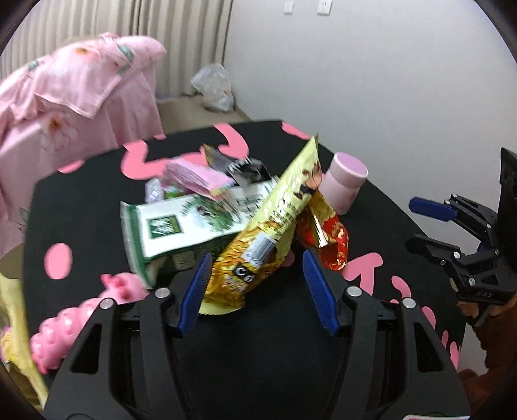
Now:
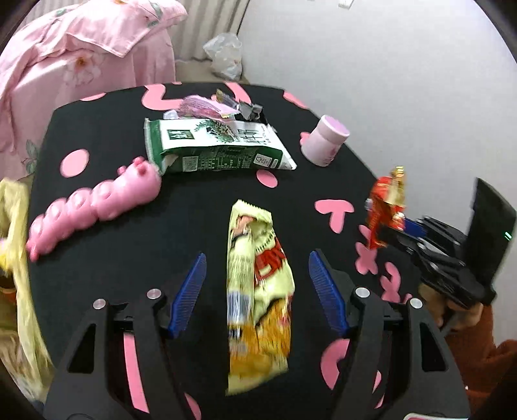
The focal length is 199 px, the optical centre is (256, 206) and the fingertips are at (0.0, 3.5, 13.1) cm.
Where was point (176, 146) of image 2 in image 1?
[160, 252]
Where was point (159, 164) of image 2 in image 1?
[145, 275]
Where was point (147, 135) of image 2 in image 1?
[126, 228]
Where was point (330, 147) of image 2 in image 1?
[350, 192]
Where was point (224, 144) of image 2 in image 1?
[220, 235]
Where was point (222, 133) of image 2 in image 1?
[218, 211]
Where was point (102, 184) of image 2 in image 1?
[88, 305]
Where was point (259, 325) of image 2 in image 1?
out of view
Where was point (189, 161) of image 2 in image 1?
[183, 258]
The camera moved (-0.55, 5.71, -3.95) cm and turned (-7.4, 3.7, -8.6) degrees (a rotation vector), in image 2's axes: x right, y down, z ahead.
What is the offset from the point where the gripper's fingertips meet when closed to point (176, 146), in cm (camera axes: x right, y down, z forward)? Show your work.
In image 1: (160, 252)
Lens distortion: too large to triangulate
Depth ~ 16.1 cm
Right of the camera ~ -7.1 cm
Down from the camera ~ -5.3 cm
From the fingertips = (right, down, depth) - fingertips = (-7.1, -5.3, 16.1) - (0.0, 3.5, 13.1) = (-7.1, -8.8, 3.0) cm
Would the fingertips close on that exact spot? no
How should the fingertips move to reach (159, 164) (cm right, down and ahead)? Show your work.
In image 1: (145, 275)
Lens distortion: too large to triangulate
Depth ~ 15.4 cm
Right of the camera ~ -8.3 cm
Down from the camera ~ -3.7 cm
From the fingertips = (right, down, depth) - fingertips = (-8.3, -3.7, 15.4) - (0.0, 3.5, 13.1) = (-8.3, -7.2, 2.3) cm
Would the fingertips close on that exact spot? no
